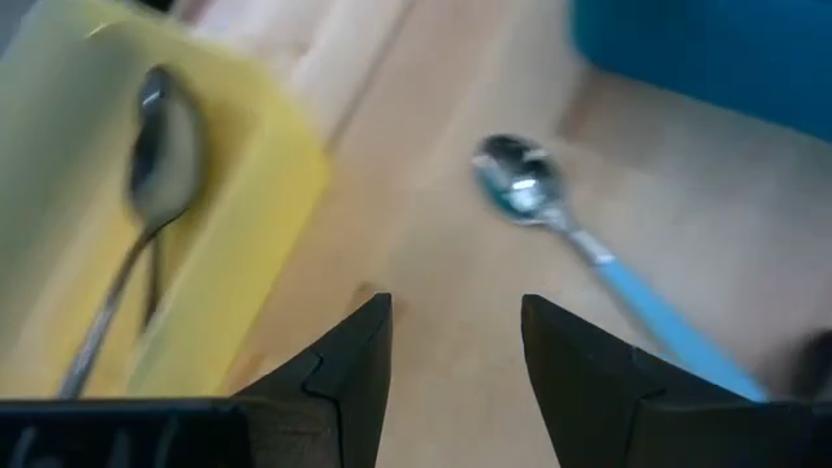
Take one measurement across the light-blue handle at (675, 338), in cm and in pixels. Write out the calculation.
Actual span ≈ 1.2 cm
Edges: (667, 349), (688, 324)
Apparent span = √((688 - 667)² + (349 - 324)²) = 33 px
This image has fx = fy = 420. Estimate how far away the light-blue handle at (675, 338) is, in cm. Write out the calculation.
Depth = focal length · actual span / apparent span = 420 · 1.2 / 33 = 15.3 cm
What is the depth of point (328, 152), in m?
0.21
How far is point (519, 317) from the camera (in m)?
0.17
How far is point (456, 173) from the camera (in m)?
0.19
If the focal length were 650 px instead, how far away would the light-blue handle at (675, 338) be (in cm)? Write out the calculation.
Depth = focal length · actual span / apparent span = 650 · 1.2 / 33 = 23.6 cm
